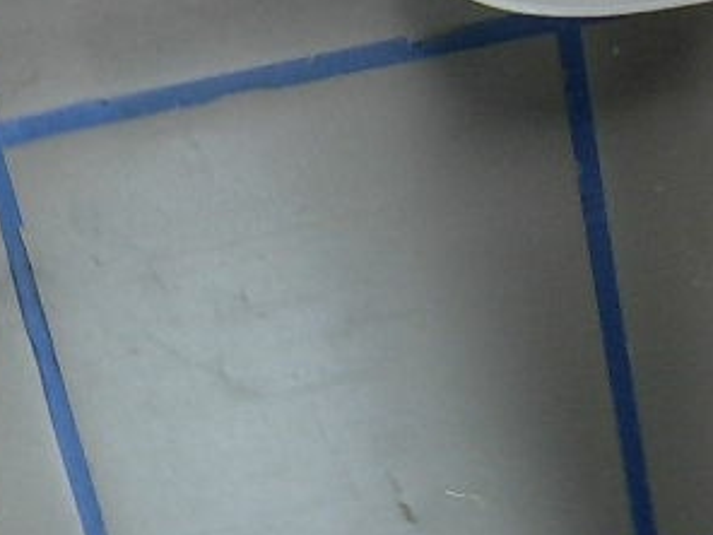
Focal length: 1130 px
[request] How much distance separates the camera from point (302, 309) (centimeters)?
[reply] Roughly 48.0 centimeters
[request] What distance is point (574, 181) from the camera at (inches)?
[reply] Roughly 18.6 inches
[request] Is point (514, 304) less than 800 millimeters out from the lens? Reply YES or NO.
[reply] YES
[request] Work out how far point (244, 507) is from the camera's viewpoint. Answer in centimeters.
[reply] Roughly 49.1 centimeters
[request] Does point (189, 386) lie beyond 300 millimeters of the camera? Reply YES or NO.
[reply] YES
